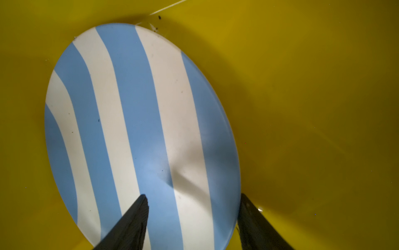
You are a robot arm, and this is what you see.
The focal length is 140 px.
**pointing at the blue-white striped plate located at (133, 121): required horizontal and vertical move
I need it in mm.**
43 to the left; 39 up

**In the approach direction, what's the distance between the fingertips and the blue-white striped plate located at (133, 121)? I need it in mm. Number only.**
37

